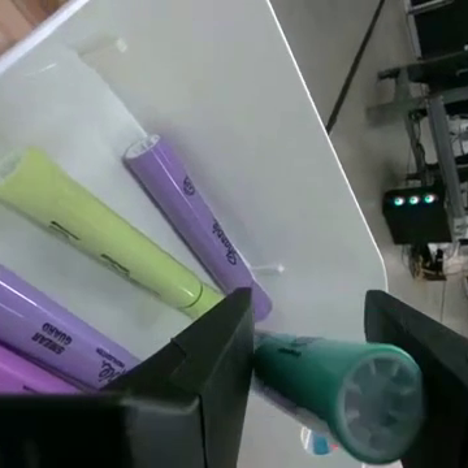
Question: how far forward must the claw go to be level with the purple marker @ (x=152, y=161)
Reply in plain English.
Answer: The purple marker @ (x=152, y=161): 7.5 cm.

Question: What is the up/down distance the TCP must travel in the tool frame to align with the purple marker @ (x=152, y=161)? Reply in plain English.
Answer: I'd say 2.6 cm up.

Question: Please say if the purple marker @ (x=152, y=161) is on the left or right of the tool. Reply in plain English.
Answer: I'm going with left.

